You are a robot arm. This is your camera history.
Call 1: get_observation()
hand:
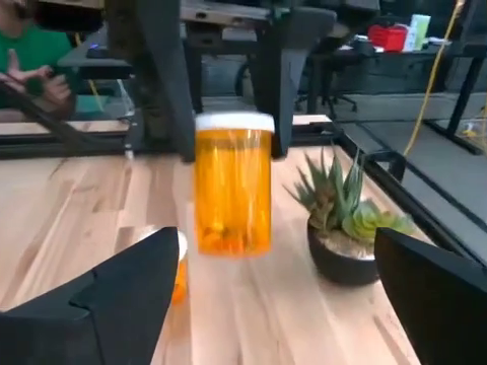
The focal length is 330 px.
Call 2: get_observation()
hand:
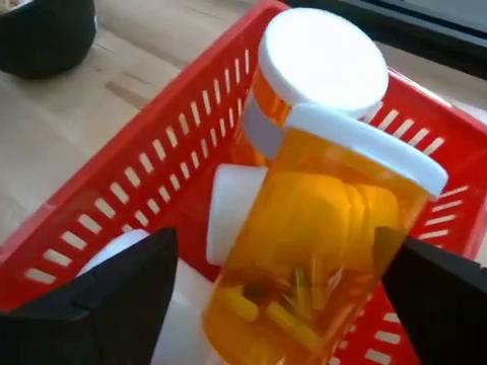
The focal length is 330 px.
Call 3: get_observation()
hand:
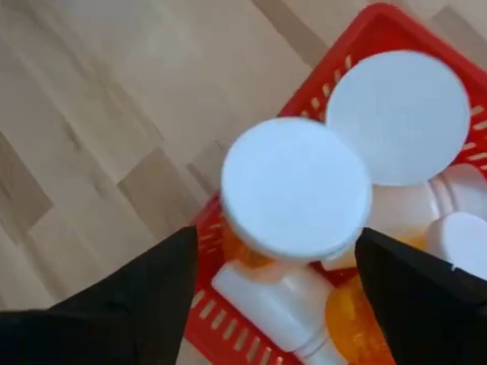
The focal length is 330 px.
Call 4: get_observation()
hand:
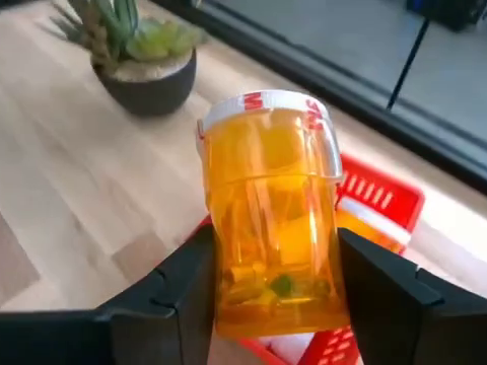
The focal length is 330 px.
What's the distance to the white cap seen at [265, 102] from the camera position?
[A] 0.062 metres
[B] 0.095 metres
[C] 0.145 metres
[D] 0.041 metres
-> [B]
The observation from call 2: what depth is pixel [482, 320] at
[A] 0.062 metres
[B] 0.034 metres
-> [A]
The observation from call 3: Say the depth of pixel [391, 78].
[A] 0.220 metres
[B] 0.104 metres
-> [B]
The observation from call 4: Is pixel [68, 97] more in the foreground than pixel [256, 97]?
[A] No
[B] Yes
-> [A]
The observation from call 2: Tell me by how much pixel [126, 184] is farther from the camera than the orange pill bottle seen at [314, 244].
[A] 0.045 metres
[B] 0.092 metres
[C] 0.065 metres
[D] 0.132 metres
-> [A]
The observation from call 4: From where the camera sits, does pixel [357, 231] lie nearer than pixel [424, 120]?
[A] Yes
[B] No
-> [A]
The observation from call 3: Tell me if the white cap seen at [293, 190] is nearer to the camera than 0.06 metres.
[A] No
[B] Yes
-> [A]
